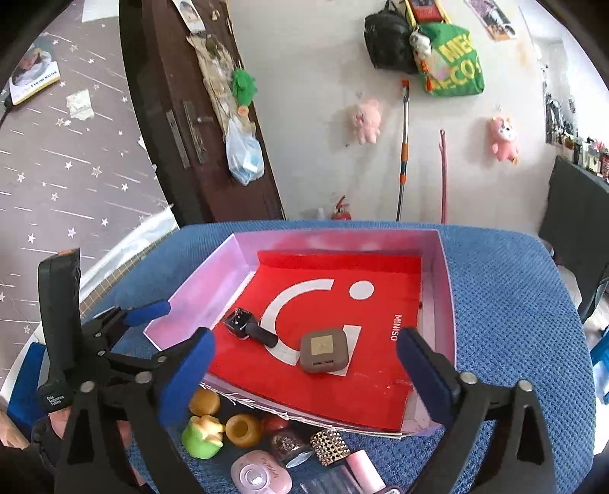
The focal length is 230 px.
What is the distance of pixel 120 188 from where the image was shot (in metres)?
0.584

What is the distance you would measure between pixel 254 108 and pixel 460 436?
63.32 inches

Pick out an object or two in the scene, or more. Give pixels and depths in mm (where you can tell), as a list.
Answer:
- green-and-yellow toy [200, 437]: 152 mm
- red sheet [381, 380]: 196 mm
- brown square case [324, 352]: 221 mm
- pink compact [263, 475]

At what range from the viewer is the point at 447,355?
0.151 m

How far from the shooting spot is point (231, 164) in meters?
0.890

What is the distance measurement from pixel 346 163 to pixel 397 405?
1.320m

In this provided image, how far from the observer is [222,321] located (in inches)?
12.33

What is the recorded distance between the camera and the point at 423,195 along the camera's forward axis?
1174 mm

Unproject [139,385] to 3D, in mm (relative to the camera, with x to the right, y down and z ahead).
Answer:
(-57, 42, 58)

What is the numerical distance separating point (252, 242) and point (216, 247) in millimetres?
183

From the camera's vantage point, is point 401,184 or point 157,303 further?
point 401,184

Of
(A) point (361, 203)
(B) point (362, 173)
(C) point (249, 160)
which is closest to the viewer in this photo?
(C) point (249, 160)

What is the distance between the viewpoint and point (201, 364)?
92 mm

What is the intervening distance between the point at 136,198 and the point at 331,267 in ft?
2.454

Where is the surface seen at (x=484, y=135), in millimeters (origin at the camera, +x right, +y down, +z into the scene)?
(931, -667, 799)

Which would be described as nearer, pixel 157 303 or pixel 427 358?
pixel 427 358

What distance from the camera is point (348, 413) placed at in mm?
178

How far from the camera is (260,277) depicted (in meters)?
0.374
